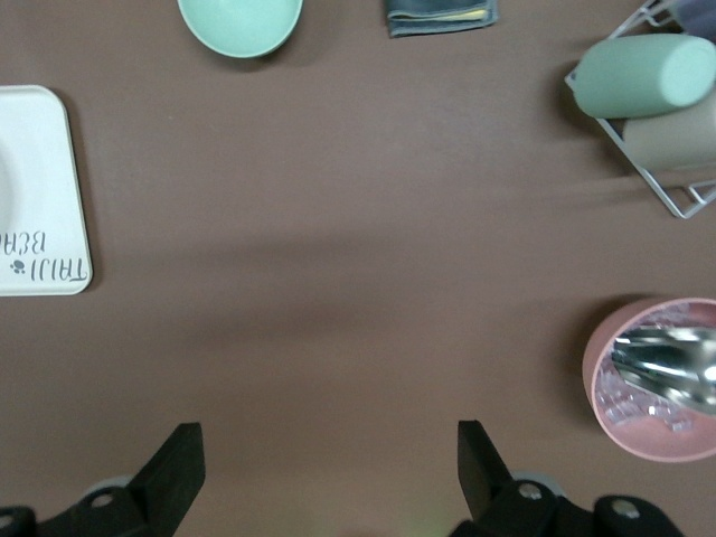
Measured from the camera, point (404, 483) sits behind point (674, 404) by 9 centimetres.
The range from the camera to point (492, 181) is 53 centimetres.
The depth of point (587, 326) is 56 centimetres.
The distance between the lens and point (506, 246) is 55 centimetres.
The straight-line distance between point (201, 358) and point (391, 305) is 27 centimetres.
